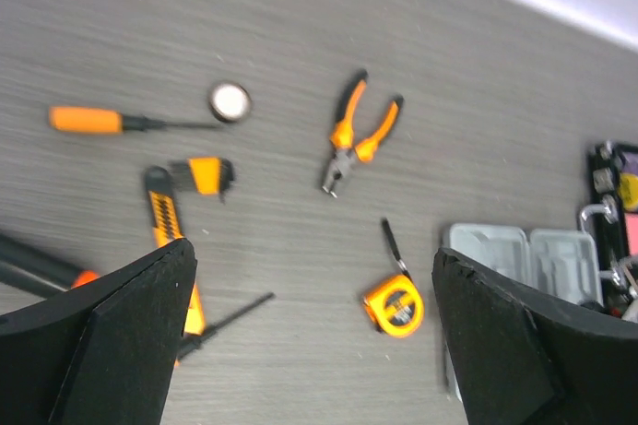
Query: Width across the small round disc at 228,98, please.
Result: 4.2 cm
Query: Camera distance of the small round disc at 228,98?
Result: 41.2 cm
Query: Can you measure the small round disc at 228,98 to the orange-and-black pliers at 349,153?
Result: 14.4 cm
